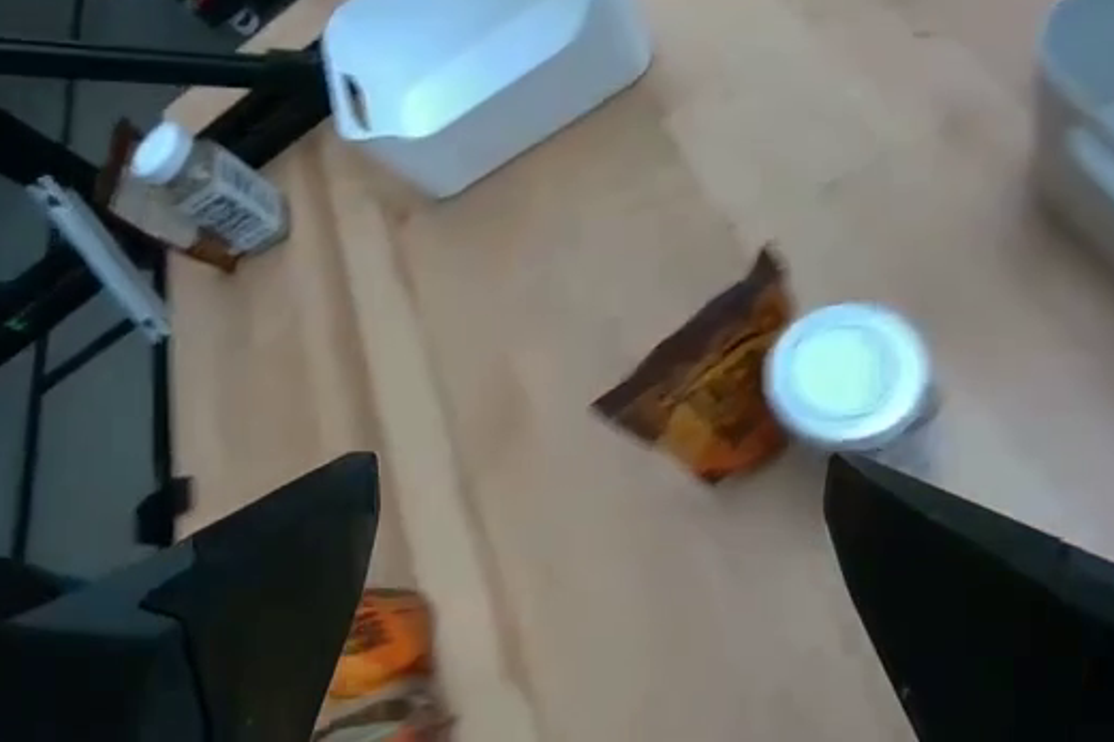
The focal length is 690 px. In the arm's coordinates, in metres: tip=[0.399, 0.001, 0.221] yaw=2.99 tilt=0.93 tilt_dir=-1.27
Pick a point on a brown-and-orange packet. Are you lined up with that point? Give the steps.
Brown-and-orange packet: at (689, 403)
Where the gripper would land if lowered vertically: (839, 607)
Error right in the picture ≈ -0.026 m
Error up in the picture ≈ 0.064 m
Picture right, in the arm's axes = (cos(yaw), sin(yaw)) = (cos(2.99), sin(2.99)) = (-0.989, 0.151)
Picture up, in the arm's axes = (-sin(yaw), cos(yaw)) = (-0.151, -0.989)
Move = error right × picture right + error up × picture up = -0.026 × (-0.989, 0.151) + 0.064 × (-0.151, -0.989) = (0.016, -0.067) m
Goal = tip + move = (0.399, 0.001) + (0.016, -0.067) = (0.415, -0.066) m
Distance to move = √(0.016² + (-0.067)²) = 0.069 m
Lined up (within 0.02 m)? 0.069 ≥ 0.02, so no
